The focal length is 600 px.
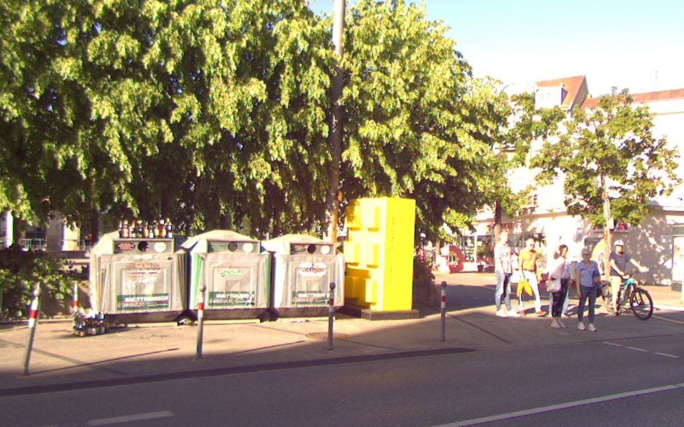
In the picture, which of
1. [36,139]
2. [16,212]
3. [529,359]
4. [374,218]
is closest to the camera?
[529,359]

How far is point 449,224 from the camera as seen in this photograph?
567 inches

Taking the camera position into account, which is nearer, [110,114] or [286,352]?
[286,352]

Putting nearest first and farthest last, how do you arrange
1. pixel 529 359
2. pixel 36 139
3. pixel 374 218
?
pixel 529 359 < pixel 36 139 < pixel 374 218

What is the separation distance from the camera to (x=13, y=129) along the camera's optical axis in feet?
34.2

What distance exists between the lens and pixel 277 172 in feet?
40.5

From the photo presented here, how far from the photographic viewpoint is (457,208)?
15.1 metres

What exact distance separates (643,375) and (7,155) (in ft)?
34.6

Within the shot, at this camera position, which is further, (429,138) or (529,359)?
(429,138)

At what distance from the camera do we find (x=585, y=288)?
12.5m

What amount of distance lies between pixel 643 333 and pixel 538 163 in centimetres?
1425

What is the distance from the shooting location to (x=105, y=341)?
9277mm

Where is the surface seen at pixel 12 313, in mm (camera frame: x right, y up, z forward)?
(-5756, -1693, 10443)

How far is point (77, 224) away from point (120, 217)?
8.57ft

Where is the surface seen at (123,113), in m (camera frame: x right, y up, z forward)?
(-3.84, 1.68, 10.65)

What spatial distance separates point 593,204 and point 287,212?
55.6 feet

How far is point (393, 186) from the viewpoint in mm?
13604

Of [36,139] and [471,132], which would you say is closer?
[36,139]

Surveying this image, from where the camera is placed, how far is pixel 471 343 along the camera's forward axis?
10.4m

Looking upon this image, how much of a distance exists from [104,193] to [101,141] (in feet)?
3.52

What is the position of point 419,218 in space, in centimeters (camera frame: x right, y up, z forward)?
(179, -13, 1400)

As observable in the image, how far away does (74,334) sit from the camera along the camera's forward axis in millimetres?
9390

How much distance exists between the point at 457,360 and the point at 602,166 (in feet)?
56.4
